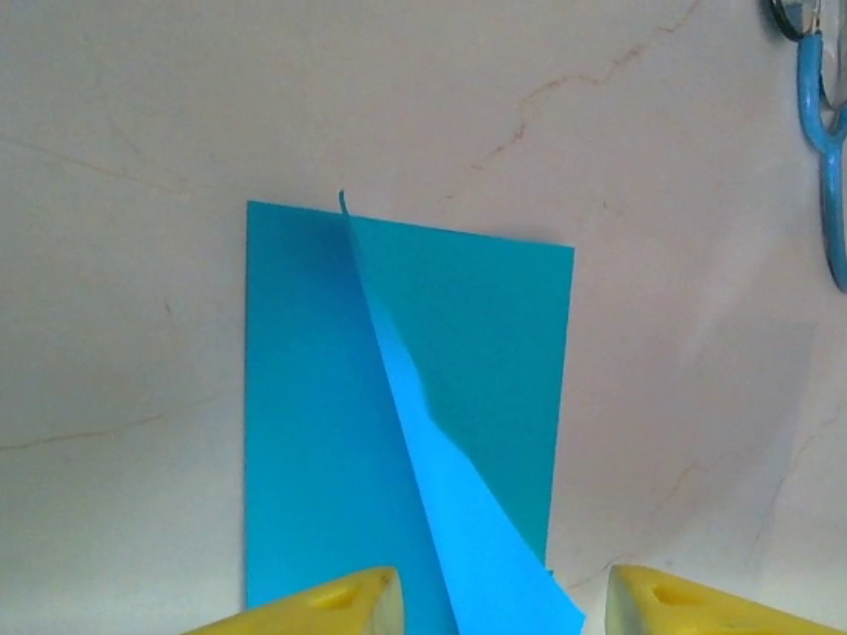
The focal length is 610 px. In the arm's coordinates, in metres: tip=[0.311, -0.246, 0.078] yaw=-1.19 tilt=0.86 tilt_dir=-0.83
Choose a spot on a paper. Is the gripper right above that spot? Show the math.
Paper: pixel (350, 479)
Where the gripper would land: (299, 496)
Error right in the image ≈ 0.013 m
Error up in the image ≈ 0.000 m
Image right, in the arm's axes = (cos(yaw), sin(yaw)) = (cos(-1.19), sin(-1.19)) = (0.372, -0.928)
Image up, in the arm's axes = (-sin(yaw), cos(yaw)) = (0.928, 0.372)
Move = error right · image right + error up · image up = 0.013 · (0.372, -0.928) + 0.000 · (0.928, 0.372) = (0.005, -0.012) m
Goal = tip + move = (0.311, -0.246) + (0.005, -0.012) = (0.316, -0.258) m
Length of the move = √(0.005² + (-0.012)²) = 0.013 m
Lined up (within 0.02 m)? 0.013 < 0.02, so yes
